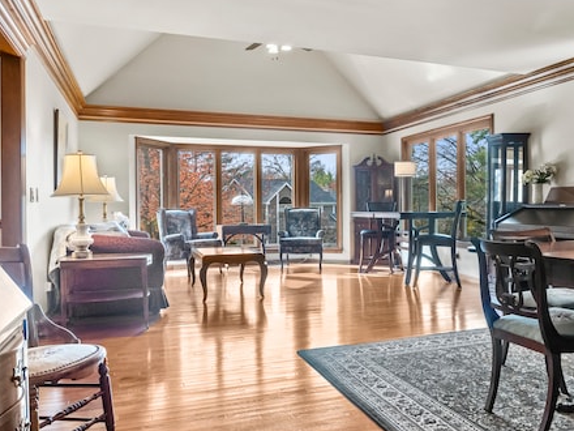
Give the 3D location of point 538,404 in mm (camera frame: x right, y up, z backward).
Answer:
(1235, -928, -2360)

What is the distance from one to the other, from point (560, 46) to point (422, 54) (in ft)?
4.36

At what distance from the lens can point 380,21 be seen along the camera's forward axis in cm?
421

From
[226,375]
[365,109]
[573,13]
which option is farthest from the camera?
[365,109]

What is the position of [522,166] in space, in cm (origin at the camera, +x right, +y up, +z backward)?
(279, 58, -572)

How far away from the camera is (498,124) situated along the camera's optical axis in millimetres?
6310

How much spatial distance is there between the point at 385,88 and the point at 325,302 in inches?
175

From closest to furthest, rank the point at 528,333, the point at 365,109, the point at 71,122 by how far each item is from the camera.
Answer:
1. the point at 528,333
2. the point at 71,122
3. the point at 365,109

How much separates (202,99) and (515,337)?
7.07 meters

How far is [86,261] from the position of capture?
4335 millimetres

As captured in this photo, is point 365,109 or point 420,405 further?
point 365,109

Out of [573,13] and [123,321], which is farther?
[123,321]

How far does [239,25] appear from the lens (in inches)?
174

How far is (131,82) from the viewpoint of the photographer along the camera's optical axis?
804 centimetres

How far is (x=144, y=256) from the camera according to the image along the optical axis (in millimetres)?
4555

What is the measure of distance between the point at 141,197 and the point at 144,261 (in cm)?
419

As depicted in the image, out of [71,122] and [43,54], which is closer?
[43,54]

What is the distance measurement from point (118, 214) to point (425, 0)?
5.18m

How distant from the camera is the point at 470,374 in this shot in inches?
113

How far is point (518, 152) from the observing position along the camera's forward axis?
5.73m

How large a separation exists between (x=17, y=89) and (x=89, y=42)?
203 centimetres

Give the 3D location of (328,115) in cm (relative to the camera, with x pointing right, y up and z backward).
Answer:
(75, 178, -897)

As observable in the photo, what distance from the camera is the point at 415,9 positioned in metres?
3.91
